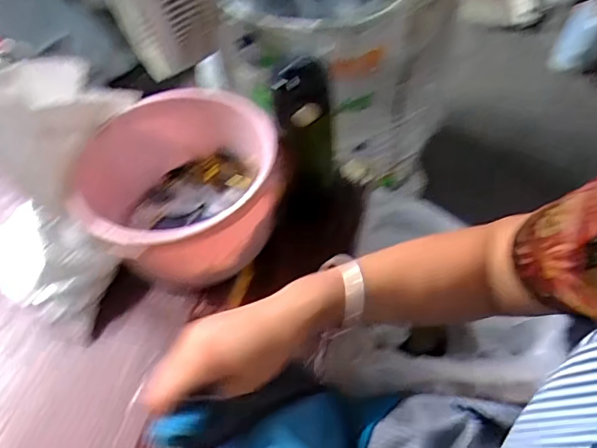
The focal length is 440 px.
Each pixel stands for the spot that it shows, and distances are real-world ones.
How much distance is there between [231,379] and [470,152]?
1.534m

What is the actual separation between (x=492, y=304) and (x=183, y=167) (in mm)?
411

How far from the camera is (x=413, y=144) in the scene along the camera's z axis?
1272 mm

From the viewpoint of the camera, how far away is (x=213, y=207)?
0.566m

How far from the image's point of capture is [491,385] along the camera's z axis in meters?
0.605

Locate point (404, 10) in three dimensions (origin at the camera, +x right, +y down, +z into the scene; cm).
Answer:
(19.3, -39.0, 80.7)

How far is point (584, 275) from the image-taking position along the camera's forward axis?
0.975 ft

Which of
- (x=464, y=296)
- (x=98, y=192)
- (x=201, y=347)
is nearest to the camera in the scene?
(x=201, y=347)

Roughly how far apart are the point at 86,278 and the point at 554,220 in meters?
0.471

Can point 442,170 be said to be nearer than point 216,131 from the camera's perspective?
No

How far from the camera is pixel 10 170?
452 mm

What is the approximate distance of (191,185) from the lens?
587 millimetres

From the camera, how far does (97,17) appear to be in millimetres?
1873

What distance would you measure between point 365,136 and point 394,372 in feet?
2.189

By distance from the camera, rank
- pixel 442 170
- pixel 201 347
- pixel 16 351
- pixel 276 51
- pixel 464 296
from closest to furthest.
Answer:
pixel 201 347 → pixel 464 296 → pixel 16 351 → pixel 276 51 → pixel 442 170

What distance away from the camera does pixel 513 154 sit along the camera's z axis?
5.779ft

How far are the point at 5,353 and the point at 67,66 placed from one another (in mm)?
328

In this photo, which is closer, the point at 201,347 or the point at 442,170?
the point at 201,347

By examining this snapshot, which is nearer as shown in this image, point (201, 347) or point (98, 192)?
point (201, 347)

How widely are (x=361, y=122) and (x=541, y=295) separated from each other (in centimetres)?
76.9

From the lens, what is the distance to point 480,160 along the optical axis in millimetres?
1691

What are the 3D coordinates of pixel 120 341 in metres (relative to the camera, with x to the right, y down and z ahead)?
(-0.203, 0.134, 0.506)

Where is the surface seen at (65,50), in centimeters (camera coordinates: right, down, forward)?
(-83.3, -62.0, 158.5)
